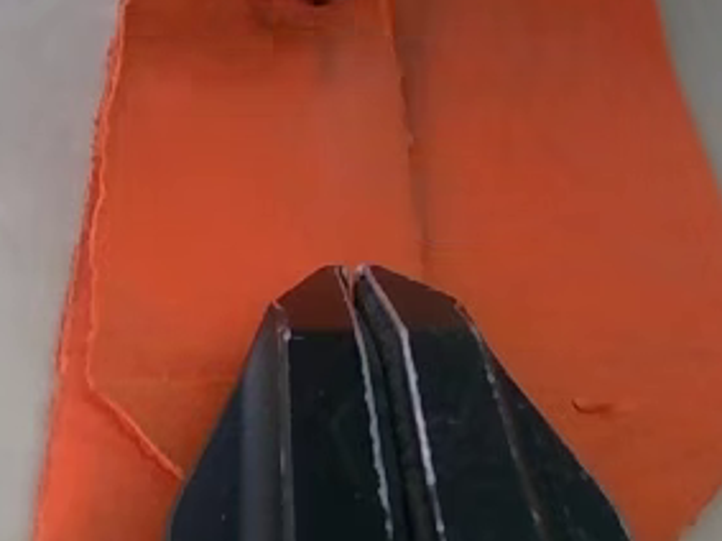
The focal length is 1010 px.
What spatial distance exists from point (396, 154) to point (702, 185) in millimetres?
38

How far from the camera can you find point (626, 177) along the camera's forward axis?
11.8 centimetres

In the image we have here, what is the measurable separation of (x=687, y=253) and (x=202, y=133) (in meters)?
0.056

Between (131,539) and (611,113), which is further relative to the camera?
(611,113)

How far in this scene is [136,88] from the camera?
0.120m

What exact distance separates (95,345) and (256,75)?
41 mm

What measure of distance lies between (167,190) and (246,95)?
0.017m

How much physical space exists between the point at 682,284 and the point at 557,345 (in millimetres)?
19

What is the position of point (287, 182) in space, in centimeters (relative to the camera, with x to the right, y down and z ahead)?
(-0.8, -1.0, 10.9)

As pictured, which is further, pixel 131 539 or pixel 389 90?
pixel 389 90

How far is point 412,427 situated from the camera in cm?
6.7

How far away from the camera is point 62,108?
12.7 cm

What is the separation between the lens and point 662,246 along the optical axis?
0.375ft

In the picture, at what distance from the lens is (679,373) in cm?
10.8

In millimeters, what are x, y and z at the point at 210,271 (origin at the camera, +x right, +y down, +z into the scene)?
(-15, 0, 101)

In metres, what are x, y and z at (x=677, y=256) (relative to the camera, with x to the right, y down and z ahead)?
(0.035, -0.002, 0.115)

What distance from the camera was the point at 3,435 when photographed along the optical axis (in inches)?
3.92

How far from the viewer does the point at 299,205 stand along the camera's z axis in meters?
0.107

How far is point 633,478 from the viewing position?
0.332 ft
